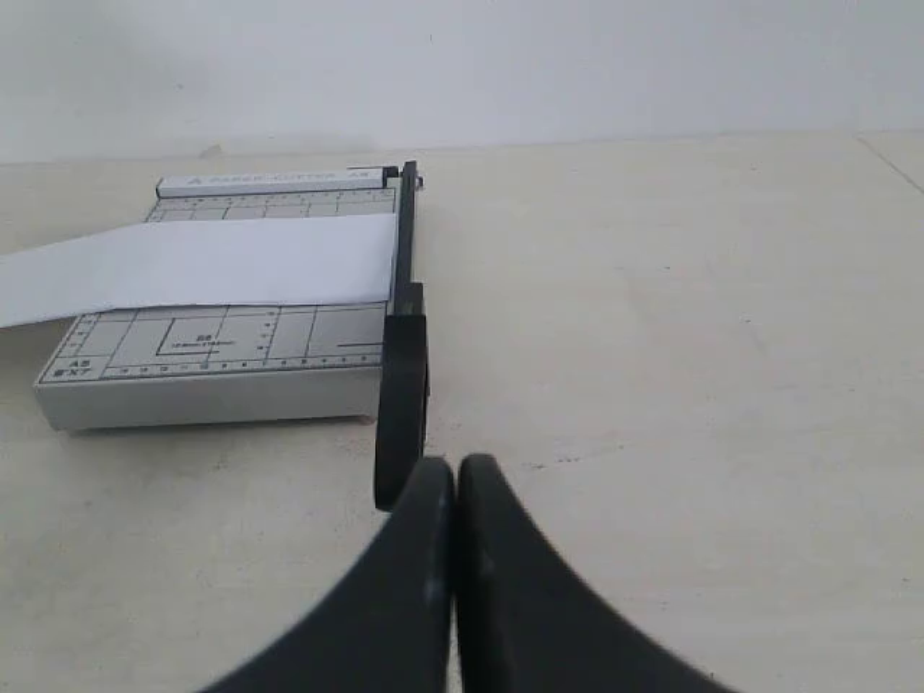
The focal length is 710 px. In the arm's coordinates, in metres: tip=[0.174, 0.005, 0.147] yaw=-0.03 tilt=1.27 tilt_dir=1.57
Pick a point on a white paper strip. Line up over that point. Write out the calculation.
White paper strip: at (204, 266)
Spot straight below the gripper: below the image
Offset right in the image ≈ -0.164 m
Offset up in the image ≈ 0.293 m
Image right, in the arm's axes = (cos(yaw), sin(yaw)) = (cos(-0.03), sin(-0.03)) = (1.000, -0.030)
Image up, in the arm's axes = (-sin(yaw), cos(yaw)) = (0.030, 1.000)
Move = offset right * image right + offset up * image up = -0.164 * (1.000, -0.030) + 0.293 * (0.030, 1.000) = (-0.155, 0.298) m
Goal = tip + move = (0.174, 0.005) + (-0.155, 0.298) = (0.019, 0.303) m
Length of the move = sqrt((-0.155)^2 + 0.298^2) = 0.336 m
Lined up before moving (within 0.02 m)? 0.336 >= 0.02, so no
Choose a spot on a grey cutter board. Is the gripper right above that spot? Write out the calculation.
Grey cutter board: at (218, 354)
Spot straight below the gripper: below the image
Offset right in the image ≈ -0.131 m
Offset up in the image ≈ 0.208 m
Image right, in the arm's axes = (cos(yaw), sin(yaw)) = (cos(-0.03), sin(-0.03)) = (1.000, -0.030)
Image up, in the arm's axes = (-sin(yaw), cos(yaw)) = (0.030, 1.000)
Move = offset right * image right + offset up * image up = -0.131 * (1.000, -0.030) + 0.208 * (0.030, 1.000) = (-0.125, 0.212) m
Goal = tip + move = (0.174, 0.005) + (-0.125, 0.212) = (0.049, 0.217) m
Length of the move = sqrt((-0.125)^2 + 0.212^2) = 0.246 m
Lined up (within 0.02 m)? 0.246 >= 0.02, so no
